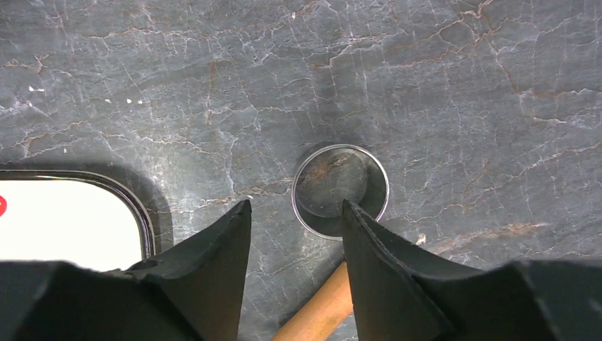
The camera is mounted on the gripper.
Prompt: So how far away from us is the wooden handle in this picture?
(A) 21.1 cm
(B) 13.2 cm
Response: (A)

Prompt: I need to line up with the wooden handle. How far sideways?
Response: Right by 1.2 cm.

